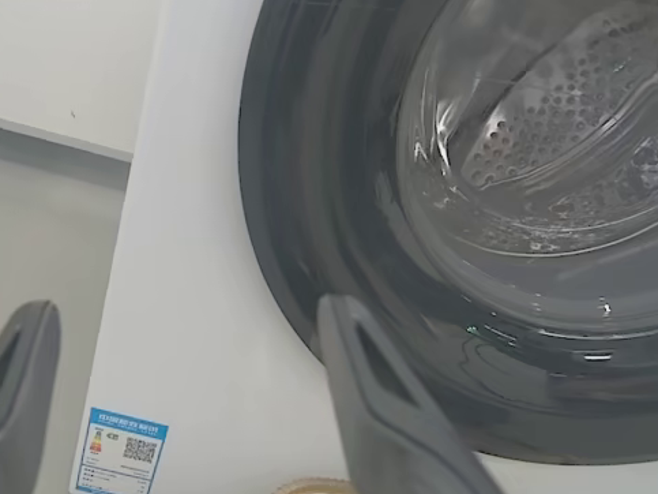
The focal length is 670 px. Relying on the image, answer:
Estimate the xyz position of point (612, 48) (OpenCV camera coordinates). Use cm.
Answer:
(15.5, -11.1, 40.8)

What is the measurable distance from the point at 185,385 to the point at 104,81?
0.40m

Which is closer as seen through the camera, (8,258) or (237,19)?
(237,19)

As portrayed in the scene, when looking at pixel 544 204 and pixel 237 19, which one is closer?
pixel 237 19

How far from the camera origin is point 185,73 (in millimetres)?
322

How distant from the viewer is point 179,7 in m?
0.30

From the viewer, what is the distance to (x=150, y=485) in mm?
508

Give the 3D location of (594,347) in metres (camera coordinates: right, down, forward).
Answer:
(0.155, 0.058, 0.453)

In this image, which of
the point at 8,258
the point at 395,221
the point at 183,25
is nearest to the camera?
the point at 183,25

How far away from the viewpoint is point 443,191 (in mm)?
437

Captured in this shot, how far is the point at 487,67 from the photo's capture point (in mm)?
398

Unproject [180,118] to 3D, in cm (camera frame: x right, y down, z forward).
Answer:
(-7.5, -6.7, 33.9)

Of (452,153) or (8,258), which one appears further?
(8,258)

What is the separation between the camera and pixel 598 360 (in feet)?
1.48

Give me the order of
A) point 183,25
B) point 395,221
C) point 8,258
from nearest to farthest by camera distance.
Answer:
point 183,25 < point 395,221 < point 8,258

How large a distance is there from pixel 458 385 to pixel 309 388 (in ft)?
0.31

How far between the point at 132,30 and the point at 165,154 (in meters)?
0.39

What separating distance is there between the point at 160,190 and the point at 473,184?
0.19 metres

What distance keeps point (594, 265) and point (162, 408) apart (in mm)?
294

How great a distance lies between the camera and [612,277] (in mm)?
468

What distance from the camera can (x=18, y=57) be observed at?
68.2 cm

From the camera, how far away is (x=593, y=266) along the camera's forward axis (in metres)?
0.47

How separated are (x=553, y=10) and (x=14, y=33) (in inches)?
21.30
